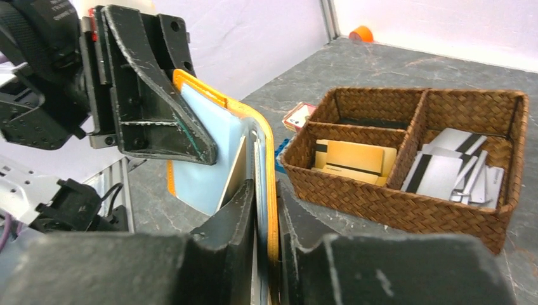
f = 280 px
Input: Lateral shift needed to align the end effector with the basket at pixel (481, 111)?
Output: 29.2 cm right
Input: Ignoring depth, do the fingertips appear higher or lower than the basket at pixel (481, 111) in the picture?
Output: lower
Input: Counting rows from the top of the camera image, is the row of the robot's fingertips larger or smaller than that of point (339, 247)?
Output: smaller
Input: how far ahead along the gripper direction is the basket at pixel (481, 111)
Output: 19.7 cm
